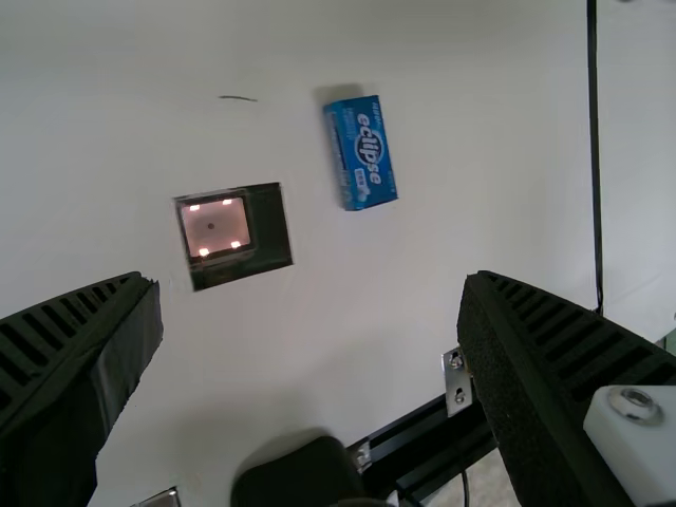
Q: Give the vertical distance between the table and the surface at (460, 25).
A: 0.0 cm
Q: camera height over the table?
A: 26.8 cm
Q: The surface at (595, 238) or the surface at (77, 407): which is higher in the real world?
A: the surface at (77, 407)
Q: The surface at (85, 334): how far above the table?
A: 17.1 cm
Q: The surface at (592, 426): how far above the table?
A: 23.6 cm
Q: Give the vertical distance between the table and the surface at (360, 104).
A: 2.3 cm
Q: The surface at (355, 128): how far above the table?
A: 2.2 cm
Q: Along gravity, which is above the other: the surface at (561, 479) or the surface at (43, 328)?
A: the surface at (561, 479)
